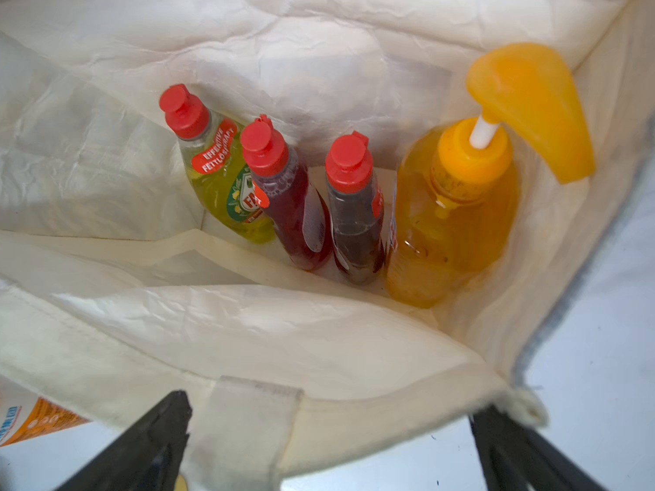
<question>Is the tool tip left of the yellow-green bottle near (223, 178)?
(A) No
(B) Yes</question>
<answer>A</answer>
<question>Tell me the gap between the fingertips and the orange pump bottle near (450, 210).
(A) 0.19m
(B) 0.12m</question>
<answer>B</answer>
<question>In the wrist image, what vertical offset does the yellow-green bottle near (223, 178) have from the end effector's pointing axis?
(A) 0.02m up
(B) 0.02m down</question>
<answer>A</answer>
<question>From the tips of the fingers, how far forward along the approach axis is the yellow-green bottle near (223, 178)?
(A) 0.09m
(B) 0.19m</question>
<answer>B</answer>
